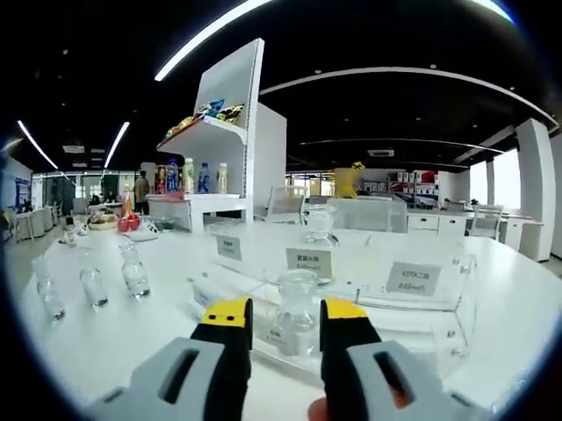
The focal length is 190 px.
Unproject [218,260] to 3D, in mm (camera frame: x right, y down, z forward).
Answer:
(-104, 72, 255)

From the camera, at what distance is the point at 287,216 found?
2041 millimetres

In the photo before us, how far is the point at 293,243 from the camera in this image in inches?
26.08

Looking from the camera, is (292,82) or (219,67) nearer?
(219,67)

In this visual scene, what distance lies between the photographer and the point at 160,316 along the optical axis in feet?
0.61

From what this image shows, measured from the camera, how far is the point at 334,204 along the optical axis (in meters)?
0.99

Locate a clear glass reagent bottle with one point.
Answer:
[297, 307]

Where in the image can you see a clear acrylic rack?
(422, 307)

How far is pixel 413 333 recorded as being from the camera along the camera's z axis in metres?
0.16

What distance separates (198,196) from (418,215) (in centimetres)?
216.2

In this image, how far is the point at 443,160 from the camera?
4347mm

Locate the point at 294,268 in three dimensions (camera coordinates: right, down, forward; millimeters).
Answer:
(6, 60, 188)

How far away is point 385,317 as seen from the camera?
0.20m

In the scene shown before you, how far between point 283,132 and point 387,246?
350.4 centimetres

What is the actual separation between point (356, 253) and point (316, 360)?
11.9 centimetres

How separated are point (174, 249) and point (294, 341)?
0.52 m

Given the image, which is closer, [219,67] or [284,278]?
[284,278]

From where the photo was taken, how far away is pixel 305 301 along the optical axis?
16.0 centimetres

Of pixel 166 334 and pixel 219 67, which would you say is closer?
pixel 166 334
